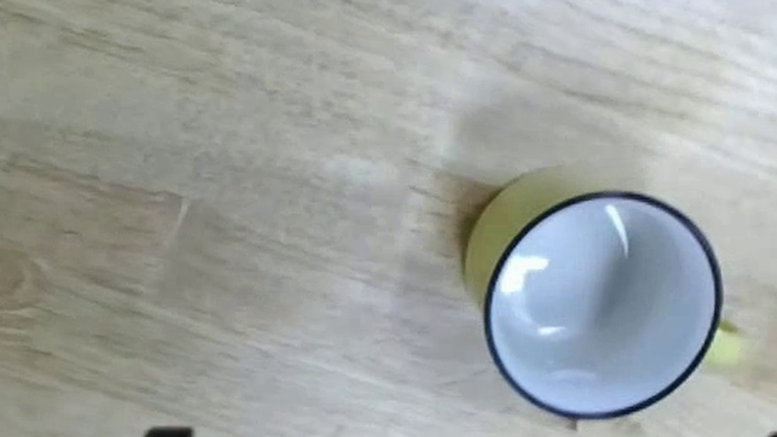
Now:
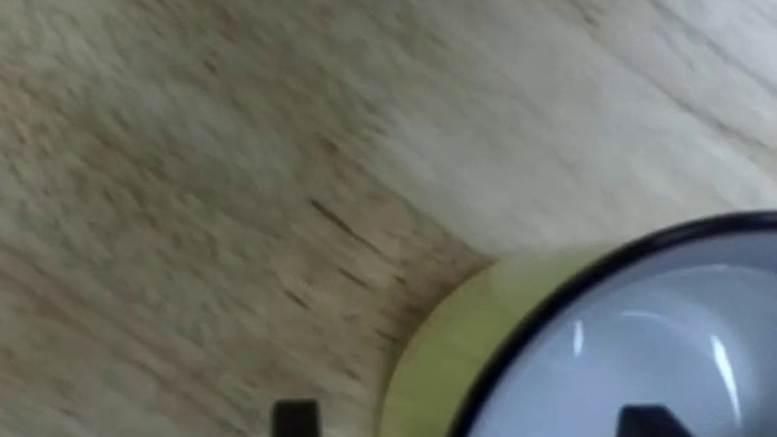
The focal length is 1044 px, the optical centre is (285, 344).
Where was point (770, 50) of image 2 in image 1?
[603, 56]
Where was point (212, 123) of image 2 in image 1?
[359, 167]
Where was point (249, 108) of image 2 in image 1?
[373, 156]
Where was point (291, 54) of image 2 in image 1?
[385, 127]
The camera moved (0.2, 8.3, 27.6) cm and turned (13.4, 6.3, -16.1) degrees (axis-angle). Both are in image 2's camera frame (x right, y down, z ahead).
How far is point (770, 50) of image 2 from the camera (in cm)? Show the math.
Same point in image 1: (603, 56)
Lens distortion: small
Without the rotation = (603, 56) rotated by (-13.4, -6.3, 16.1) degrees = (506, 386)
Parallax in y = 386 - 50 = 336 px
Pixels from centre = 386 - 344 = 42 px
Depth = (focal length * move down - pixels from centre * move ahead) / parallax = (1044 * 8.3 - 42 * 27.6) / 336 = (8665.2 - 1159.2) / 336 = 7506 / 336 = 22.3 cm
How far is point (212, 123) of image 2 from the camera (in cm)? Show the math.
Same point in image 1: (359, 167)
Lens distortion: small
Without the rotation = (359, 167) rotated by (-13.4, -6.3, 16.1) degrees = (256, 421)
Parallax in y = 421 - 123 = 298 px
Pixels from centre = 421 - 344 = 77 px
Depth = (focal length * move down - pixels from centre * move ahead) / parallax = (1044 * 8.3 - 77 * 27.6) / 298 = (8665.2 - 2125.2) / 298 = 6540 / 298 = 21.9 cm
